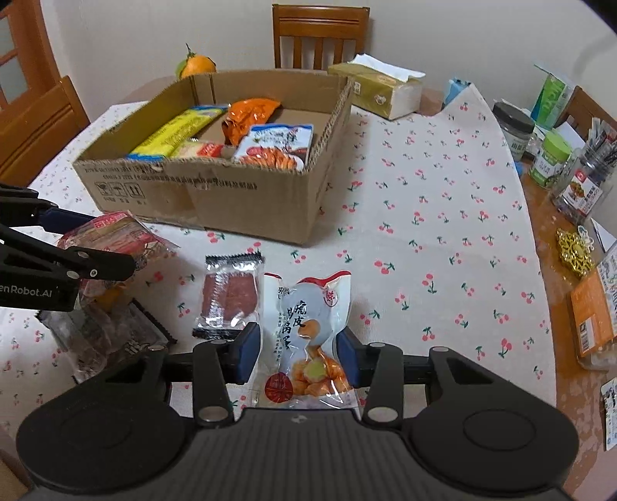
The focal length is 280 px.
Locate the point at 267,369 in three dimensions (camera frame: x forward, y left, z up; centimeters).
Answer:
(13.1, 1.5, -5.0)

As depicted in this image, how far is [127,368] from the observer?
0.237 feet

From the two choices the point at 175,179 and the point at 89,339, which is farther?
the point at 175,179

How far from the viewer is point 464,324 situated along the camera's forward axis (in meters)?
0.198

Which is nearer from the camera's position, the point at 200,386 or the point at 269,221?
the point at 200,386

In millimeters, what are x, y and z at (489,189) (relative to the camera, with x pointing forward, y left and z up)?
(292, -239, 93)

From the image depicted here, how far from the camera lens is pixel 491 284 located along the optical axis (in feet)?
0.711

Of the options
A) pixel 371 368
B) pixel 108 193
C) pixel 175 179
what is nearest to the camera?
pixel 371 368

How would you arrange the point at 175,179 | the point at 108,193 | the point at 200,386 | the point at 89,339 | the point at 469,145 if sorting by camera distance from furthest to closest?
the point at 469,145 > the point at 108,193 > the point at 175,179 > the point at 89,339 > the point at 200,386

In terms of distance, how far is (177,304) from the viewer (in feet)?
0.702

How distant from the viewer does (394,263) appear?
233 millimetres

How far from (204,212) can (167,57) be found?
1.459m

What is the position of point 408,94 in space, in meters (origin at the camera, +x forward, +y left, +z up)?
(0.363, -0.169, 0.263)

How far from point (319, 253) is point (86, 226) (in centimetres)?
19.1

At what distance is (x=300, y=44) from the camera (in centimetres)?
92.3

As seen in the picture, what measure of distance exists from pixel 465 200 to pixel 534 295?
131mm

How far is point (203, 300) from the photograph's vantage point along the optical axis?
0.711 ft

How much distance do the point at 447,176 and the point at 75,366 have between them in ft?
1.371

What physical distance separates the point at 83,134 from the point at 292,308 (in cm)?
60.8

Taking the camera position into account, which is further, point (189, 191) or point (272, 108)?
point (272, 108)

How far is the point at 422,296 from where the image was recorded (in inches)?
8.44

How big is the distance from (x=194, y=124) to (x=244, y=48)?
106.9 cm

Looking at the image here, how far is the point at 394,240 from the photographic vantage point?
0.247m
